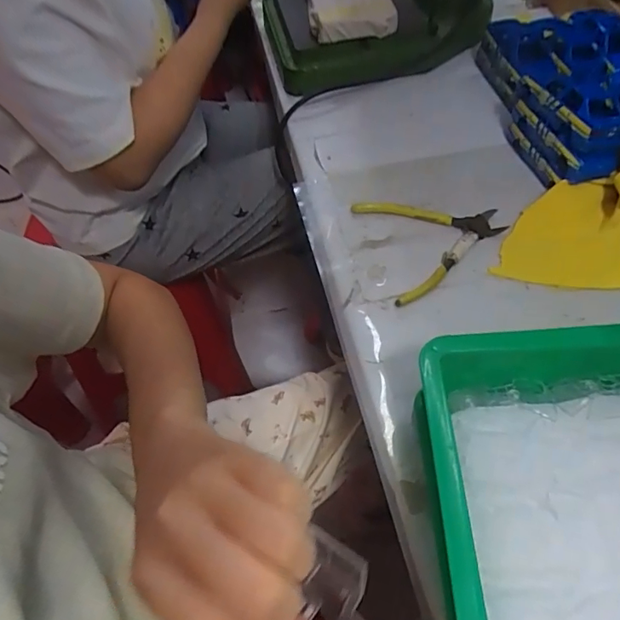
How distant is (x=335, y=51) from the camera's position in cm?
63.4

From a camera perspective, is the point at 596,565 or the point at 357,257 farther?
the point at 357,257

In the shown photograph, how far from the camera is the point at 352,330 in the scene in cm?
45.0

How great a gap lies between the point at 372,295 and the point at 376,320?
0.027 metres

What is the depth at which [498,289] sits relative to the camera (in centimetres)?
46.5

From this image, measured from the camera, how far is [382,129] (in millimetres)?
618

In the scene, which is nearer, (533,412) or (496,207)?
(533,412)

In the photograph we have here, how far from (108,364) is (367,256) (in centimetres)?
69.9

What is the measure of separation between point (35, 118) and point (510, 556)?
1.802 feet

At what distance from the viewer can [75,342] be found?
0.366 m

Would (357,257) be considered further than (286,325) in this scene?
No

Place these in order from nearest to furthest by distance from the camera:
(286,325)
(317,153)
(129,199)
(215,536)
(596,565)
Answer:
1. (215,536)
2. (596,565)
3. (317,153)
4. (129,199)
5. (286,325)

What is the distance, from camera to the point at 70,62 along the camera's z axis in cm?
45.8

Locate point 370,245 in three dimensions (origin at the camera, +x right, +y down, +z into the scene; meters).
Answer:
(0.061, -0.066, 0.502)

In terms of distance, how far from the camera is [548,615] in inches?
10.81

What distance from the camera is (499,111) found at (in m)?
0.620

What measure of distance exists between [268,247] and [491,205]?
0.383 metres

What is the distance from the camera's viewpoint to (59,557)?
0.316 m

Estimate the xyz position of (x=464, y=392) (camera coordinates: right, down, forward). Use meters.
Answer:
(0.115, 0.061, 0.366)

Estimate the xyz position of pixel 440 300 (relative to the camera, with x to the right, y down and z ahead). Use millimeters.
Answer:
(121, -9, 455)

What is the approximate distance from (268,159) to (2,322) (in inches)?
18.97

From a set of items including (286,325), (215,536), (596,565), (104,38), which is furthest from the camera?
(286,325)

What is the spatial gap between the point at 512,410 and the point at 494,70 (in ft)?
1.565
